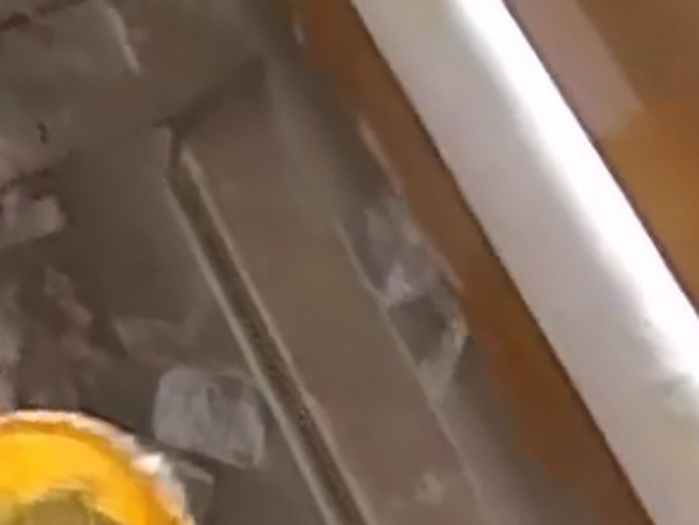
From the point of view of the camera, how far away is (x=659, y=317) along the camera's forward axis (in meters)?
0.43

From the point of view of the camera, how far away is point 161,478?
376 mm

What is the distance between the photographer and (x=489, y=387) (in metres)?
1.33

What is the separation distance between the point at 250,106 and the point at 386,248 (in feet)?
0.60

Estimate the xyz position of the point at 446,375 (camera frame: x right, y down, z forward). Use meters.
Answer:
(0.086, 0.100, 1.360)

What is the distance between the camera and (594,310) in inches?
17.13

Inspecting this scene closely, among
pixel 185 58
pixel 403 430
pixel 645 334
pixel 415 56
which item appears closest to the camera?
pixel 645 334

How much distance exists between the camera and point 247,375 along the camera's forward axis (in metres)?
1.35

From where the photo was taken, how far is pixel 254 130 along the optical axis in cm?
138.9

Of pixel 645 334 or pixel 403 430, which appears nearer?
pixel 645 334

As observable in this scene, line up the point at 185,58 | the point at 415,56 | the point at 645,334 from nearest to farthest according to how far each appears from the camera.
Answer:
the point at 645,334 < the point at 415,56 < the point at 185,58

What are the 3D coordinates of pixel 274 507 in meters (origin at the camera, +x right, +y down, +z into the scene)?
(-0.066, 0.214, 1.328)

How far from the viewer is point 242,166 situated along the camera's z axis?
138.5 centimetres

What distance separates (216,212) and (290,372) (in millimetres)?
158

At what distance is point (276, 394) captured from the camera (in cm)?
133.5

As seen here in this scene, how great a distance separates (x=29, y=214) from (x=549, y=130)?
1.05 meters

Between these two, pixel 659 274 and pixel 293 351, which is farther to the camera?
pixel 293 351

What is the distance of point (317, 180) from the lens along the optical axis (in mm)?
1374

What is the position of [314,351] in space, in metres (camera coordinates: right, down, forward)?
(-0.030, 0.077, 1.329)

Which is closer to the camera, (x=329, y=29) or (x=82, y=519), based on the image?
(x=82, y=519)

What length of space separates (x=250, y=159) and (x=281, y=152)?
0.03 m

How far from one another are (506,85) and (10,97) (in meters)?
1.10

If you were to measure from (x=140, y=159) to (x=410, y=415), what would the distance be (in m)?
0.35
